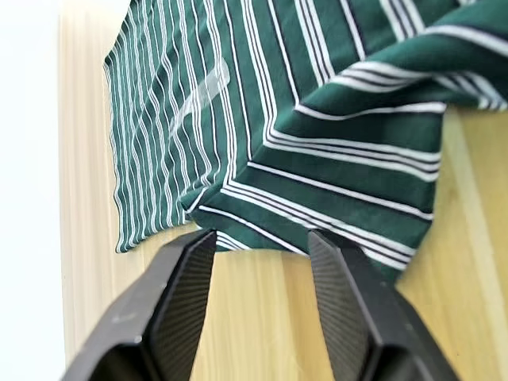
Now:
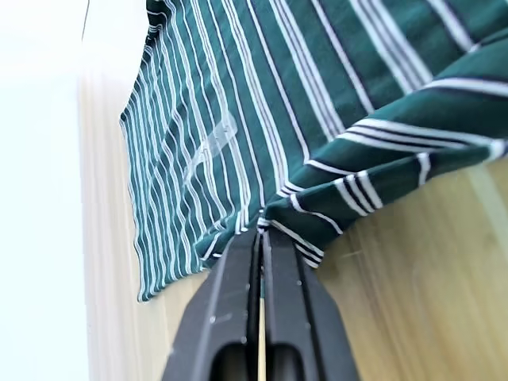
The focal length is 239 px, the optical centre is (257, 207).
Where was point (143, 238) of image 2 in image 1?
[123, 191]
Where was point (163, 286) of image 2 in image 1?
[143, 239]
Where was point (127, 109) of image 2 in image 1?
[112, 52]
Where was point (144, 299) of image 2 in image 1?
[122, 251]
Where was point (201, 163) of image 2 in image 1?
[189, 114]
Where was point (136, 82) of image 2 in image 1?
[125, 23]
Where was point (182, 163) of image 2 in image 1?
[169, 113]
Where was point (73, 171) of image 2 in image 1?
[49, 120]
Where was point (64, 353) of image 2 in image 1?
[39, 304]
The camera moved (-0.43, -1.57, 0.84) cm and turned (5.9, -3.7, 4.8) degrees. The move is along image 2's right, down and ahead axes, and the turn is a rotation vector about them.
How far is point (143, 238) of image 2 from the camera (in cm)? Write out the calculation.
Match in image 1: (123, 191)
Lens distortion: small
Without the rotation = (123, 191) rotated by (-5.9, 3.7, -4.8) degrees = (143, 226)
Disparity in y = 226 - 238 = -12 px
Pixels from centre = 226 - 207 = 19 px
Depth = (focal length * move down - pixels from centre * move ahead) / disparity = (239 * (-1.57) - 19 * 0.84) / (-12) = (-375.23 - 15.96) / (-12) = -391.19 / (-12) = 32.6 cm
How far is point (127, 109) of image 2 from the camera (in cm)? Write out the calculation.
Match in image 1: (112, 52)
Lens distortion: small
Without the rotation = (112, 52) rotated by (-5.9, 3.7, -4.8) degrees = (129, 100)
Disparity in y = 100 - 109 = -9 px, too small to triangulate
Depth by eye: about 37.4 cm
